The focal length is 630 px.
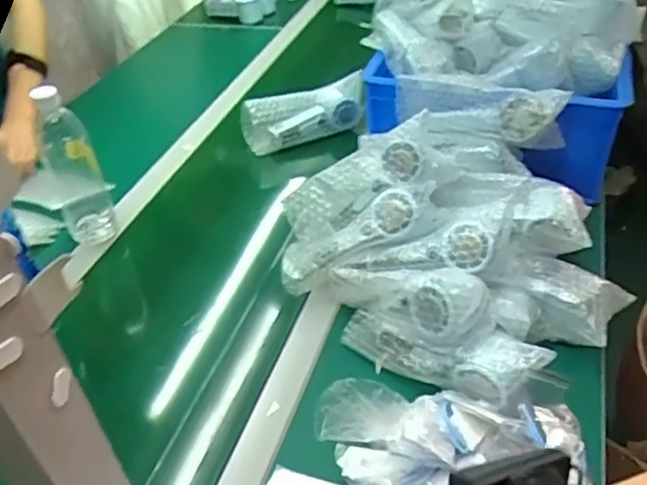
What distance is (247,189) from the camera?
183.6 cm

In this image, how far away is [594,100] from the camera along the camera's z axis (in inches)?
30.62

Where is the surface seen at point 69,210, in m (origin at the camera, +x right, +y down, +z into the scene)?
(-0.349, -0.044, 0.866)

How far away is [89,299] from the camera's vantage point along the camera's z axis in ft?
3.07

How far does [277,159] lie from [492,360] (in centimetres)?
59.8

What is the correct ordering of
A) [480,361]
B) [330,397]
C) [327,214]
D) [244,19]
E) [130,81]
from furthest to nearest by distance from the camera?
[130,81], [244,19], [327,214], [480,361], [330,397]

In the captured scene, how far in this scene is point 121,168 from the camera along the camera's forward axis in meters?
1.86

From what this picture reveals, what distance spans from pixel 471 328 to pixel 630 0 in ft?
1.67

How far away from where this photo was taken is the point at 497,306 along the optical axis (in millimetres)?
649

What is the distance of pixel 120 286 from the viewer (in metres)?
0.96

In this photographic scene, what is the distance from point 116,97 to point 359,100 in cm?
94.6

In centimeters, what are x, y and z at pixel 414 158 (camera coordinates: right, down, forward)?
(10.6, -9.7, 72.8)

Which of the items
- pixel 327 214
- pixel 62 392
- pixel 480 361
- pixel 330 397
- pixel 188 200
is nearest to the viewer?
pixel 62 392

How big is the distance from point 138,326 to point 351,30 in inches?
34.33

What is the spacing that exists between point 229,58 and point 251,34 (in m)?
0.12

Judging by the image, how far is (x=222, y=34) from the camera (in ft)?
4.76

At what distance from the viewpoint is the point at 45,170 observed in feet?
2.75

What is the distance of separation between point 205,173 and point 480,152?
1.17 meters

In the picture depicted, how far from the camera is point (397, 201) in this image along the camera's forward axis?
718 millimetres

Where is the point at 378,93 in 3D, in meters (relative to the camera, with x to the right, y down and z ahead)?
(0.075, -0.203, 0.859)

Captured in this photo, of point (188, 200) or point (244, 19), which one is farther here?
point (188, 200)

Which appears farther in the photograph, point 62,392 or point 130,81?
point 130,81

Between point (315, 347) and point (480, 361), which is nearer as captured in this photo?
point (480, 361)
